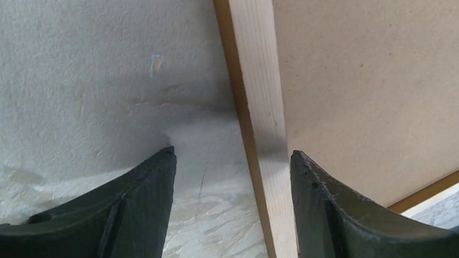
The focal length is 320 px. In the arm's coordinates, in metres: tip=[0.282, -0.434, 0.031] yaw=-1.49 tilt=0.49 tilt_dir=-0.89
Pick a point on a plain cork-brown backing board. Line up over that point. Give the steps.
Plain cork-brown backing board: at (420, 1)
Spot straight below the gripper: (223, 139)
Error right in the image ≈ 0.093 m
Error up in the image ≈ 0.061 m
Image right, in the arm's axes = (cos(yaw), sin(yaw)) = (cos(-1.49), sin(-1.49)) = (0.081, -0.997)
Image up, in the arm's axes = (-sin(yaw), cos(yaw)) = (0.997, 0.081)
Move = error right × image right + error up × image up = 0.093 × (0.081, -0.997) + 0.061 × (0.997, 0.081) = (0.068, -0.088) m
Goal = tip + move = (0.282, -0.434) + (0.068, -0.088) = (0.350, -0.522) m
Distance to move = √(0.068² + (-0.088)²) = 0.111 m
Already lined up (within 0.02 m)? 0.111 ≥ 0.02, so no
